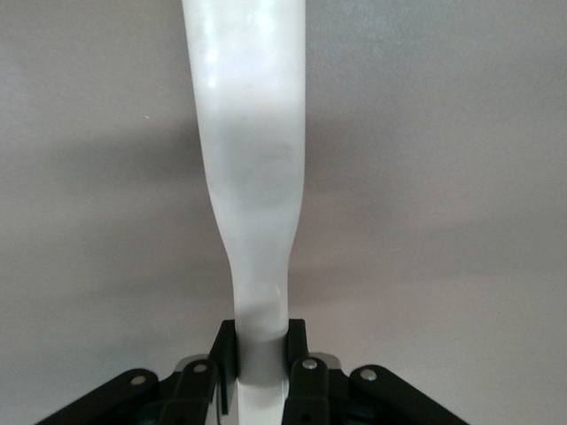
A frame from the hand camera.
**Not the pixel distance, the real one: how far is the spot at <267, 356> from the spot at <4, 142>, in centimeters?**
18.9 cm

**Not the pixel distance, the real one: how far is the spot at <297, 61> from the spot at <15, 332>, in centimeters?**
26.8 cm

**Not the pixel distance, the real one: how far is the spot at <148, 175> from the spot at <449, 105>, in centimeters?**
17.2 cm

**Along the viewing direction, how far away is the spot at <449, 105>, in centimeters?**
18.1 cm

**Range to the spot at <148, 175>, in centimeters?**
20.0 cm

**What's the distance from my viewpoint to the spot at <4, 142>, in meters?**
0.193 m

